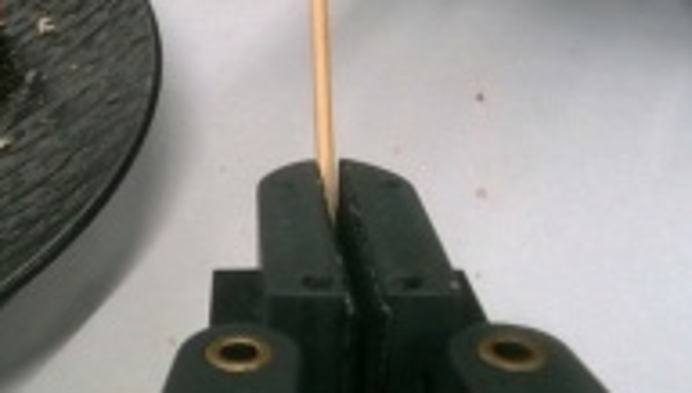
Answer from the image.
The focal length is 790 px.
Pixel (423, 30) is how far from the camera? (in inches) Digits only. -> 10.6
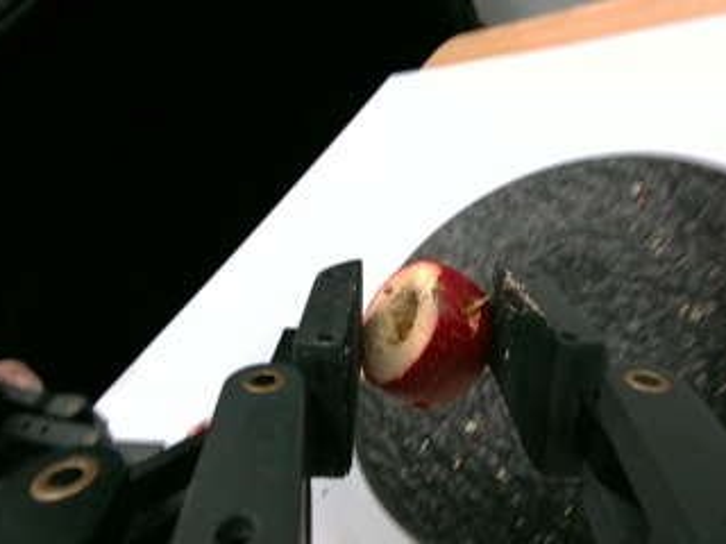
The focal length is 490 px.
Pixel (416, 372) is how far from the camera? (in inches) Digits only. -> 3.4
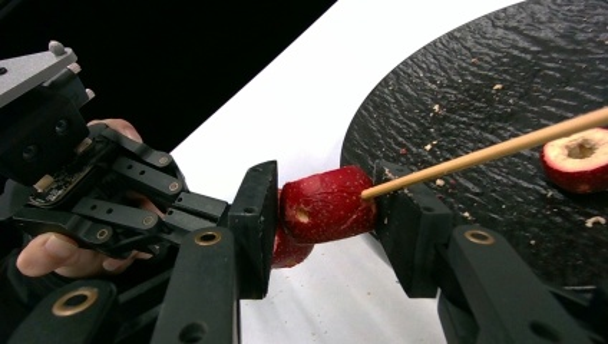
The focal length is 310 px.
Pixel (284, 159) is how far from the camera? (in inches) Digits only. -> 12.5
